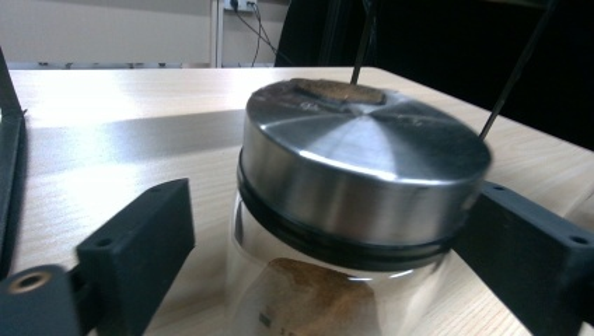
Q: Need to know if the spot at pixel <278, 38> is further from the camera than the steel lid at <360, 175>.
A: yes
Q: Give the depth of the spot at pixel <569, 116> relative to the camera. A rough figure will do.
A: 81 cm
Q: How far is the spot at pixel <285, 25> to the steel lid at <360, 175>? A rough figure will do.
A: 167 cm
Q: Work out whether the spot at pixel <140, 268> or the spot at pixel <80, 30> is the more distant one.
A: the spot at pixel <80, 30>
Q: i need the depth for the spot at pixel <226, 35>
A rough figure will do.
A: 156 cm
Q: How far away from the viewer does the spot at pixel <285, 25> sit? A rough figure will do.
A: 156 cm
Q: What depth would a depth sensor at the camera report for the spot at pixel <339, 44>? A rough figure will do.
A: 147 cm
